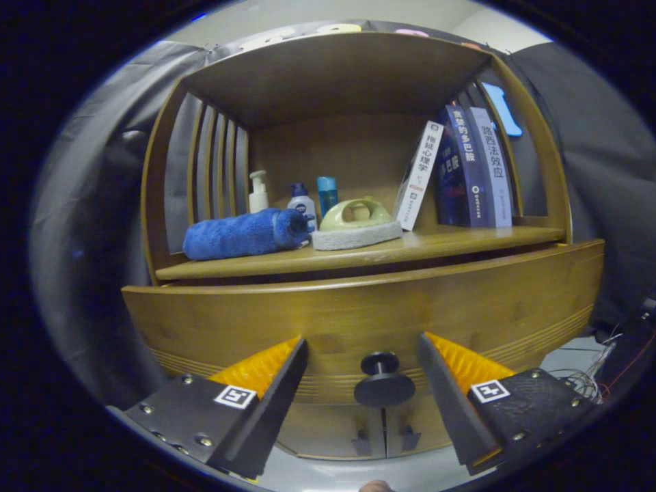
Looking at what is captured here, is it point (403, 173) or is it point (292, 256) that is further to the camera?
point (403, 173)

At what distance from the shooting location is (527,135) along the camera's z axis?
0.49 metres

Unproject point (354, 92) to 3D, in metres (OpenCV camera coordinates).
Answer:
(0.042, -0.401, 0.390)

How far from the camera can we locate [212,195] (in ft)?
1.22

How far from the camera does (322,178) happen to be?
44.9 cm

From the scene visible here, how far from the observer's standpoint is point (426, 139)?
34.0 cm

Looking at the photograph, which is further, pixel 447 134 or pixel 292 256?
pixel 447 134

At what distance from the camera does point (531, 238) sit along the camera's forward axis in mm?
175

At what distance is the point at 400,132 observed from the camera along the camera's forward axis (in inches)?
19.75

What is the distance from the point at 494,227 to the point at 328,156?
1.402ft

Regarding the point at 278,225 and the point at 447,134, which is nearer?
the point at 278,225

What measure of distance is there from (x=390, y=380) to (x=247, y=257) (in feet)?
0.73

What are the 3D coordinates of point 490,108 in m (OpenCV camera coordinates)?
(0.277, -0.298, 0.248)

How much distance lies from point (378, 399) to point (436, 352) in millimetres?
53

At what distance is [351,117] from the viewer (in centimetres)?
50.9

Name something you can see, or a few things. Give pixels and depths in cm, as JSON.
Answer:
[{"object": "bench", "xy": [466, 240], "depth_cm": 18.8}, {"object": "drawer", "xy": [357, 314], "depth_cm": 13.8}]

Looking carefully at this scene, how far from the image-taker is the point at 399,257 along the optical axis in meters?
0.19

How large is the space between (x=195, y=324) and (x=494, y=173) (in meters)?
0.44
